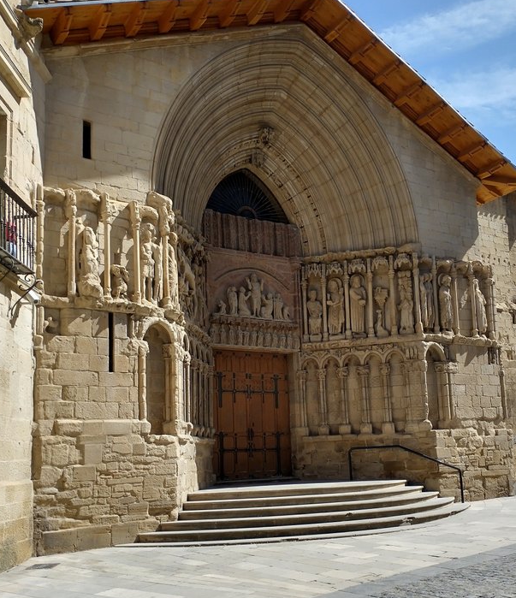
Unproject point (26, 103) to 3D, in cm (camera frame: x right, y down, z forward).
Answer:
(-293, -247, 1005)

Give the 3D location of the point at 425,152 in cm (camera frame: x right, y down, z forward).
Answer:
(325, -283, 1538)

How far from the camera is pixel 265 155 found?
1541cm

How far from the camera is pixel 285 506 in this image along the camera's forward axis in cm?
1136

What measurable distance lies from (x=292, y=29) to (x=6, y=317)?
757 cm

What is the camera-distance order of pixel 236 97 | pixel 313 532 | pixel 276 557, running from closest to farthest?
pixel 276 557 → pixel 313 532 → pixel 236 97

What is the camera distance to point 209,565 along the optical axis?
8.66m

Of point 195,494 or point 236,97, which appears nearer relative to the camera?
point 195,494

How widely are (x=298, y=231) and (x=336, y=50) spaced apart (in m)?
3.50

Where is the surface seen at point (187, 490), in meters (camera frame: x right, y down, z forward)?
(-1.02, 2.78, 11.64)

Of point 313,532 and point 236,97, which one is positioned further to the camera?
point 236,97

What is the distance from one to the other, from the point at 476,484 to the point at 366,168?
6.13 meters

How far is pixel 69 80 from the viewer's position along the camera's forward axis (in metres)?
11.2

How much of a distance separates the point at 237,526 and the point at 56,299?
383 centimetres

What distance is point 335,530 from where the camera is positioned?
423 inches

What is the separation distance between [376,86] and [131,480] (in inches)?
339

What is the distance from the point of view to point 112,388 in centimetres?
1065

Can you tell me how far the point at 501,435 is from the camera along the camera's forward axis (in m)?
15.0

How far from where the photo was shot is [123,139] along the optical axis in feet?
37.7

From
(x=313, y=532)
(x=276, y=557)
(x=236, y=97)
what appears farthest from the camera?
(x=236, y=97)

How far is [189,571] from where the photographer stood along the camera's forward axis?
837 cm

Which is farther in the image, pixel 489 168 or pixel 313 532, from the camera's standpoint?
pixel 489 168

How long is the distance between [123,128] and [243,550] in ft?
19.9
